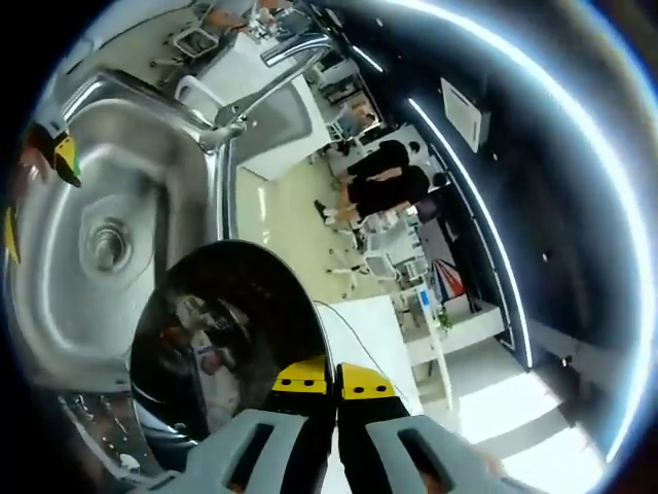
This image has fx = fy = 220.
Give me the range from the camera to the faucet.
28 centimetres.

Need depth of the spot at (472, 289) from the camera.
455 centimetres.

